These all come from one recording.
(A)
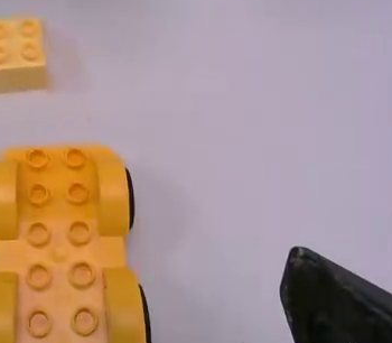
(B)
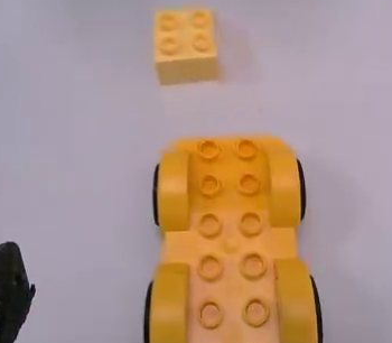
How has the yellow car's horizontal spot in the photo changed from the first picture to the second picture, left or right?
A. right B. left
A
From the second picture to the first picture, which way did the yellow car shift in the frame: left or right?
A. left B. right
A
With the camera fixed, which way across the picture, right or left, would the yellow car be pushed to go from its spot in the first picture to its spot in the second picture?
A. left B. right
B
